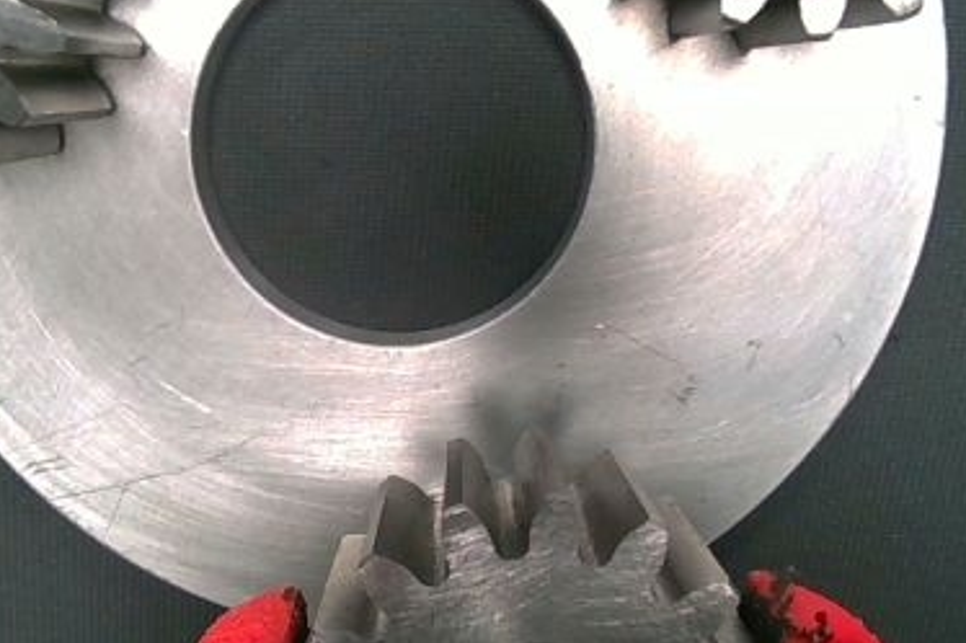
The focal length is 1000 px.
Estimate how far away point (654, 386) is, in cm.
13.2
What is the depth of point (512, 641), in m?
0.08
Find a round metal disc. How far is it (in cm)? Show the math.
Pixel: (706, 321)
Endpoints: (1, 170), (936, 170)
Apparent size = 936 − 1 = 935 px
Physical size ≈ 11.8 cm
Distance from the camera = focal length × physical size ÷ apparent size = 1000 × 11.8 ÷ 935 = 12.6 cm
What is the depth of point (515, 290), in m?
0.13
